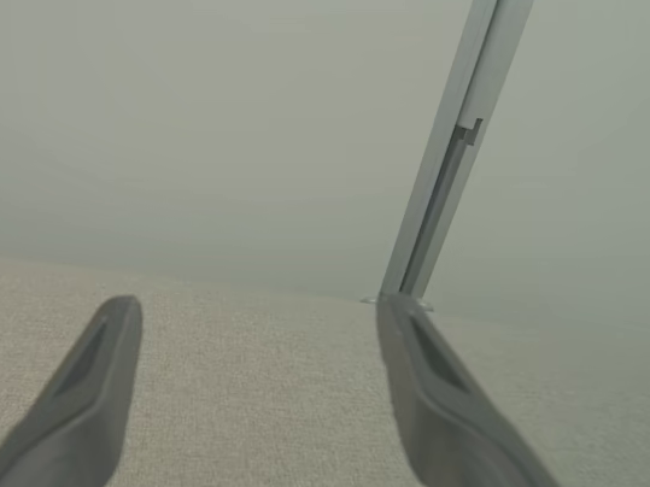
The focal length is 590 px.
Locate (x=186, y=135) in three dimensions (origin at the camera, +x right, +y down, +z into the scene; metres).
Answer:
(-0.163, -0.126, 0.685)

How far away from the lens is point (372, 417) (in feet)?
1.097

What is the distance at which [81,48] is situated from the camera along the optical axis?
0.627 metres

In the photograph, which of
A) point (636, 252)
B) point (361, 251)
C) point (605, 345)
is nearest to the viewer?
point (605, 345)

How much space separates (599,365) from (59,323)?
41.9 centimetres

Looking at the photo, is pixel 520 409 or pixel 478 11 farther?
pixel 478 11

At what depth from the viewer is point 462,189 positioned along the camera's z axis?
2.626 ft

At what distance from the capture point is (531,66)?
0.756 meters

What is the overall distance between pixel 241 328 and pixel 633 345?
38.1cm

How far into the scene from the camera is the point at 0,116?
631 millimetres

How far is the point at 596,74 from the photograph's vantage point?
0.774 m

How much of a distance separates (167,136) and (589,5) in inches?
20.84

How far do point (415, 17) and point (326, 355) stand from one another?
46.2 centimetres

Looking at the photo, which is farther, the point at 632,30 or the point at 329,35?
the point at 632,30

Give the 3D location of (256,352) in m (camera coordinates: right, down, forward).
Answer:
(-0.044, 0.071, 0.374)

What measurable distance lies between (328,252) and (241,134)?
19.4 centimetres

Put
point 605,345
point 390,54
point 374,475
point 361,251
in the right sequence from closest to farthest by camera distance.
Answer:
point 374,475
point 605,345
point 390,54
point 361,251

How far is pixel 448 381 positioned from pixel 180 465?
0.703ft

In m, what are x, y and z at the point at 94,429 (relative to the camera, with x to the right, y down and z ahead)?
(-0.031, 0.026, 0.076)

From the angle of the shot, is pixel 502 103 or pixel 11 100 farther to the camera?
pixel 502 103

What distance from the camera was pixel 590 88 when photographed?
78.0cm

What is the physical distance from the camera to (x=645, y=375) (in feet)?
1.642

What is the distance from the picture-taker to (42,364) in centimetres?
31.1
